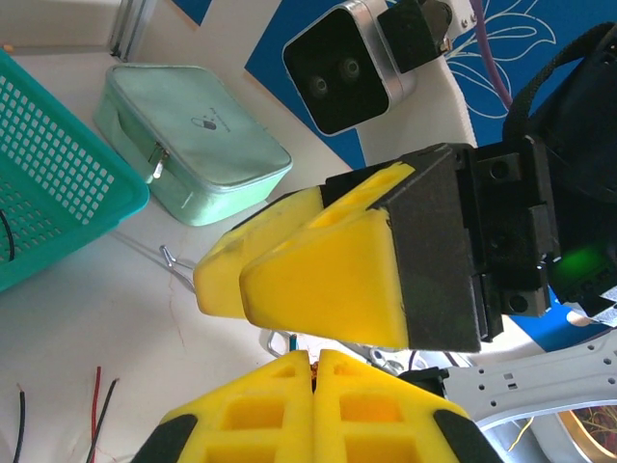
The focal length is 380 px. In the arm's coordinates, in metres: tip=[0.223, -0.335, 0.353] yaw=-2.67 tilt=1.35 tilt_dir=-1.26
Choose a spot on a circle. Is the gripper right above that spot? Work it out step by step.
Circle: at (519, 304)
Spot straight below the gripper: (315, 372)
Offset right in the image ≈ 0.065 m
Offset up in the image ≈ 0.031 m
Image right, in the arm's axes = (cos(yaw), sin(yaw)) = (cos(-2.67), sin(-2.67)) = (-0.891, -0.454)
Image up, in the arm's axes = (-sin(yaw), cos(yaw)) = (0.454, -0.891)
Move = offset right * image right + offset up * image up = 0.065 * (-0.891, -0.454) + 0.031 * (0.454, -0.891) = (-0.044, -0.057) m
Goal = tip + move = (0.223, -0.335) + (-0.044, -0.057) = (0.179, -0.392) m
Length of the move = sqrt((-0.044)^2 + (-0.057)^2) = 0.072 m
Lined up (within 0.02 m)? 0.072 >= 0.02, so no
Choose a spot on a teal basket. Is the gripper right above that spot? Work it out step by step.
Teal basket: at (67, 188)
Spot straight below the gripper: (315, 372)
Offset right in the image ≈ -0.146 m
Offset up in the image ≈ 0.308 m
Image right, in the arm's axes = (cos(yaw), sin(yaw)) = (cos(-2.67), sin(-2.67)) = (-0.891, -0.454)
Image up, in the arm's axes = (-sin(yaw), cos(yaw)) = (0.454, -0.891)
Move = offset right * image right + offset up * image up = -0.146 * (-0.891, -0.454) + 0.308 * (0.454, -0.891) = (0.270, -0.208) m
Goal = tip + move = (0.223, -0.335) + (0.270, -0.208) = (0.493, -0.543) m
Length of the move = sqrt(0.270^2 + (-0.208)^2) = 0.341 m
Lined up (within 0.02 m)? 0.341 >= 0.02, so no
